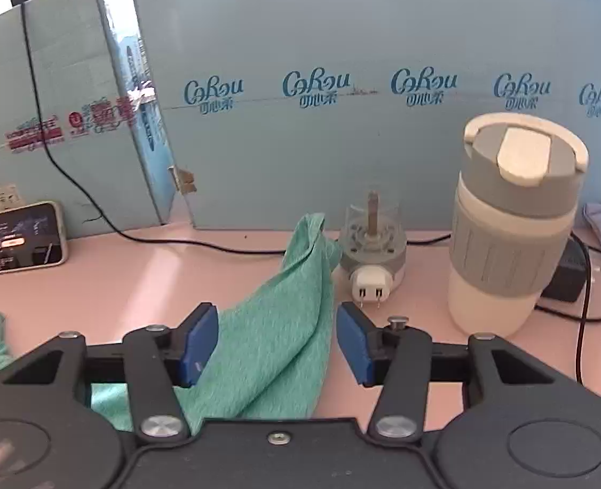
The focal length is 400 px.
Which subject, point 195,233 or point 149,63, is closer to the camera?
point 149,63

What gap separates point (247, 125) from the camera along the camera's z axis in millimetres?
331

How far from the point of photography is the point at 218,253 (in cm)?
38.7

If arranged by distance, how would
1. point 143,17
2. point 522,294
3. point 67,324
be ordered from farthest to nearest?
1. point 67,324
2. point 143,17
3. point 522,294

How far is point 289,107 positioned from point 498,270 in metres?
0.21

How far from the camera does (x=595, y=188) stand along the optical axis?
1.052ft

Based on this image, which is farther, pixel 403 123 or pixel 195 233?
pixel 195 233

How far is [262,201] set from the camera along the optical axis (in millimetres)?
384

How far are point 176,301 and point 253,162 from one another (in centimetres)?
14.4

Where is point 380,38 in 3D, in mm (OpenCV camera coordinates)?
(63, -156, 270)

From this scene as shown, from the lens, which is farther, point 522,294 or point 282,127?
point 282,127

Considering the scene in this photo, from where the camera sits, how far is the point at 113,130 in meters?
0.35

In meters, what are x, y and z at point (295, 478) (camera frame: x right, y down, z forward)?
(0.000, 0.033, 0.048)

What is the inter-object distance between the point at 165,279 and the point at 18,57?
0.892 ft

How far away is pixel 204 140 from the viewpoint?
34.5 centimetres

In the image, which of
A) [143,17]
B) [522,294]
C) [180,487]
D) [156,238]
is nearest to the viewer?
[180,487]

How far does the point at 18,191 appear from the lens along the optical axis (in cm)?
37.4

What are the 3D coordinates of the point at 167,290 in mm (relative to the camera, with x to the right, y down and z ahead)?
(-123, 44, 352)

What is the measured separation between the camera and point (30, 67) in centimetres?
29.0

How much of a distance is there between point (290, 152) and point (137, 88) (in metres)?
0.17

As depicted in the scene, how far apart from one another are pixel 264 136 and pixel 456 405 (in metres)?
0.26

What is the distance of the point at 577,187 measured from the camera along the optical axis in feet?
0.59

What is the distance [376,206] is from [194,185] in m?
0.19
